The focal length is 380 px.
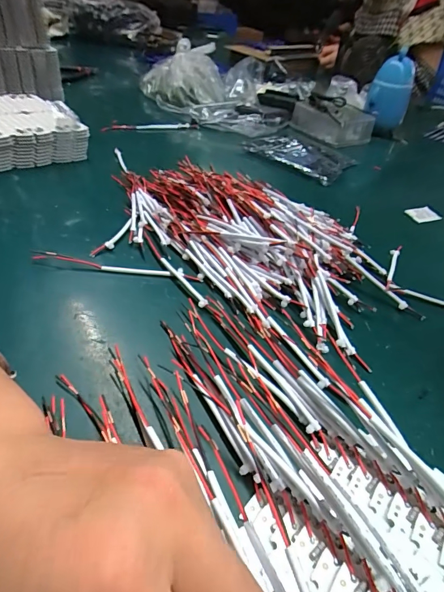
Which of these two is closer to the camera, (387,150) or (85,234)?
(85,234)

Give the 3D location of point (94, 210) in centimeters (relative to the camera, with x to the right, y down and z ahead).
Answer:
(-14.5, -9.7, 43.2)

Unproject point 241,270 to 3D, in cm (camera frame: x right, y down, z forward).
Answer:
(1.8, -2.4, 35.7)

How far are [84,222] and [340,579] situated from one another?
379 mm

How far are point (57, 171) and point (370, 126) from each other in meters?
0.567

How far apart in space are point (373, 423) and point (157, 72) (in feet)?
2.750

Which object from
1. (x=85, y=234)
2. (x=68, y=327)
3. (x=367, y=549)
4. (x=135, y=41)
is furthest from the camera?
(x=135, y=41)

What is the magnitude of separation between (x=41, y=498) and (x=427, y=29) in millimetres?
1376

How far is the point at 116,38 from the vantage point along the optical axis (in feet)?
3.959

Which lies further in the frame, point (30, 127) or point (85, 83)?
point (85, 83)

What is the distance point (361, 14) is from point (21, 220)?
4.439 ft

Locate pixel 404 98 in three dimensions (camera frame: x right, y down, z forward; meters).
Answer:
(0.358, -0.389, 0.748)

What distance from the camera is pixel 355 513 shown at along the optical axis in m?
0.171

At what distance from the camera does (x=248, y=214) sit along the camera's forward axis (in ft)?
1.257

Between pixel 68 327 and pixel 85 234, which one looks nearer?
pixel 68 327

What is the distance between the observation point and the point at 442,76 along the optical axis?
1.934 meters

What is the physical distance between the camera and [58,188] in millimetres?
472

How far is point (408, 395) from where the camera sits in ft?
0.916

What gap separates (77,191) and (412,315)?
402mm

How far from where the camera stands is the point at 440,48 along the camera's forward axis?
107.4 cm

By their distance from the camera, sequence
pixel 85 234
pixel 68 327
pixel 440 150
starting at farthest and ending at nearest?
pixel 440 150
pixel 85 234
pixel 68 327

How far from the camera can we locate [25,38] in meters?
0.657

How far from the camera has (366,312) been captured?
34.6 centimetres
